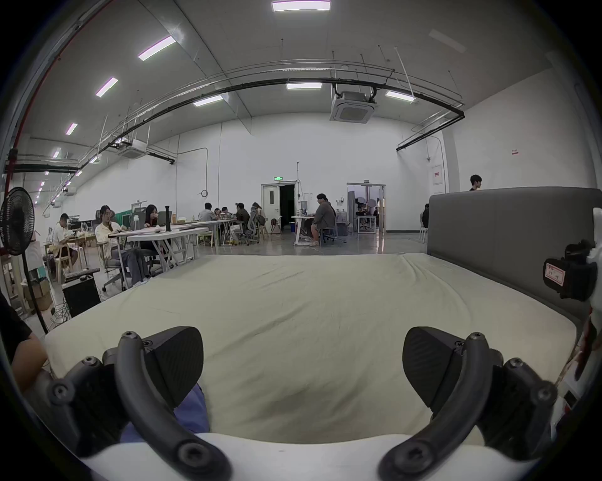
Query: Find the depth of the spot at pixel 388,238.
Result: 5.968 m.
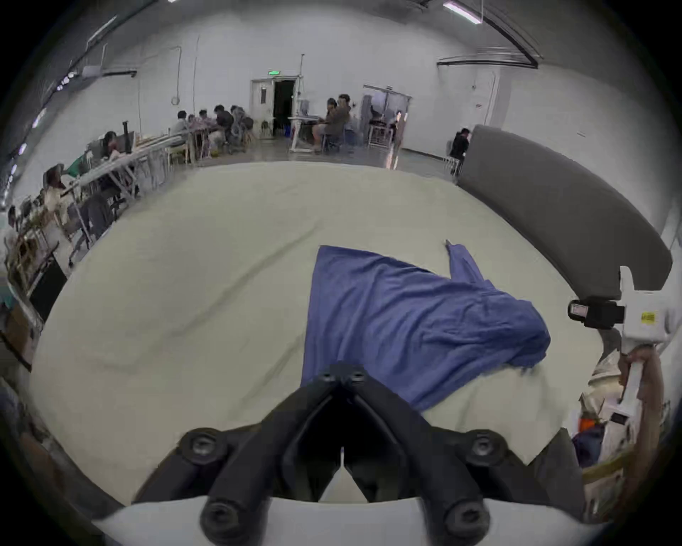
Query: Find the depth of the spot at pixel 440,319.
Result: 0.342 m.
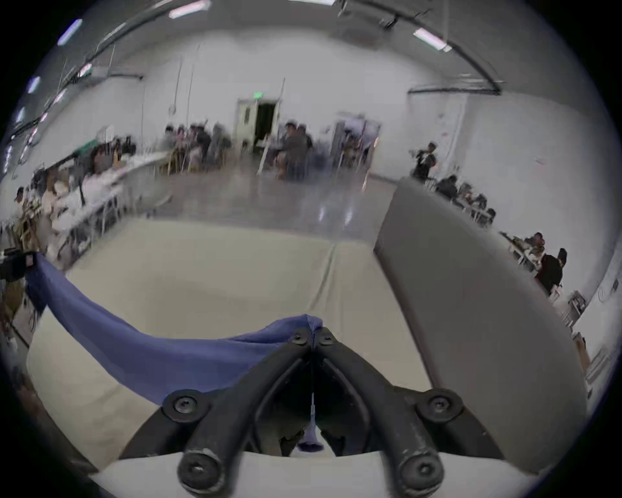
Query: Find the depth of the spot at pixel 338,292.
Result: 0.834 m.
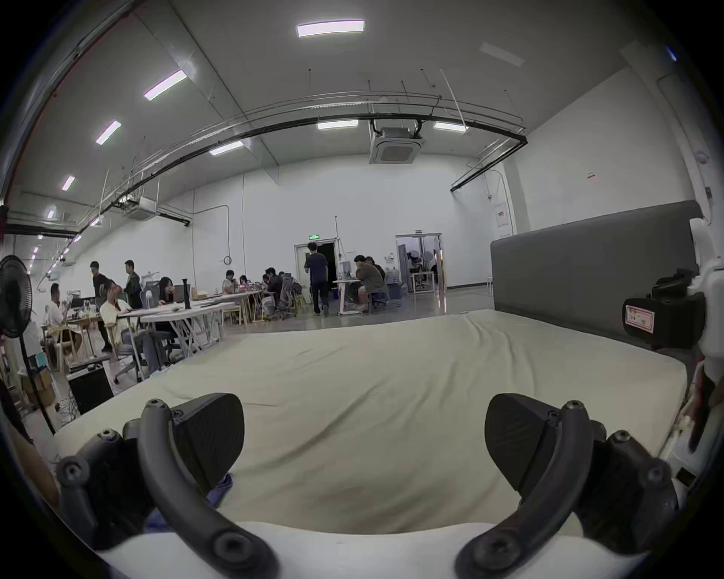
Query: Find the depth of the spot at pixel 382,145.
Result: 3.563 m.
